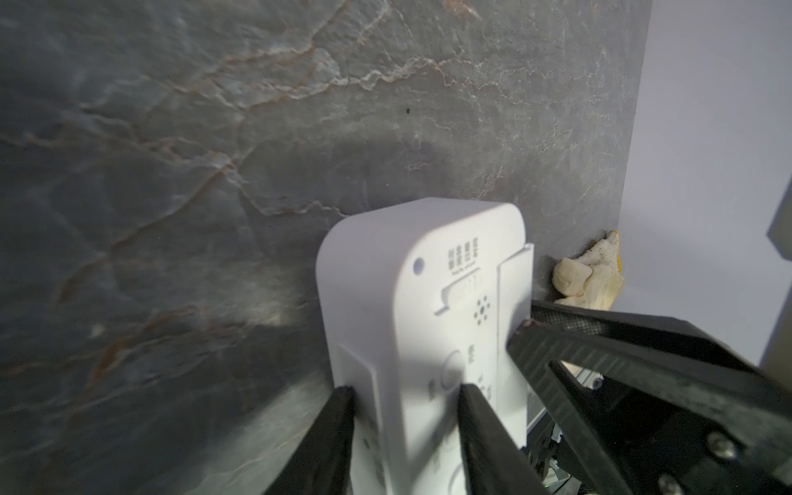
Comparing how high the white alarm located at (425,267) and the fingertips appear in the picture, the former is higher.
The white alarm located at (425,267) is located 0.05 m from the end effector's fingertips.
